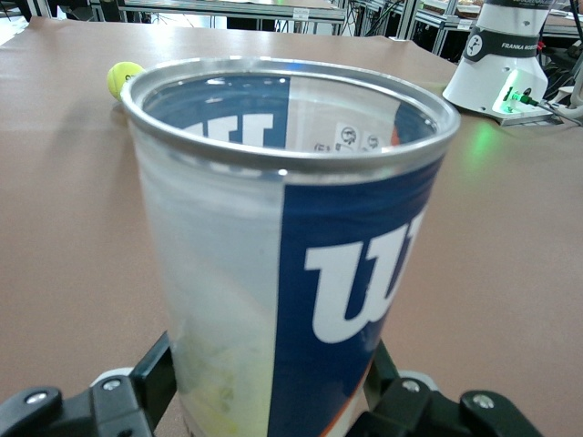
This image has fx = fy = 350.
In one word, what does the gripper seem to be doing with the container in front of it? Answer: Grasping
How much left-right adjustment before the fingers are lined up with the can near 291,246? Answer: right: 1.0 cm
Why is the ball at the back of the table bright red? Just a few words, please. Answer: It's yellow, not red.
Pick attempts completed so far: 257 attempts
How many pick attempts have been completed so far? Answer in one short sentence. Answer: So far, 257 pick attempts have been completed.
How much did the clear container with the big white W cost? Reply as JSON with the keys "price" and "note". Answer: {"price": null, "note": "can't tell from the photo"}
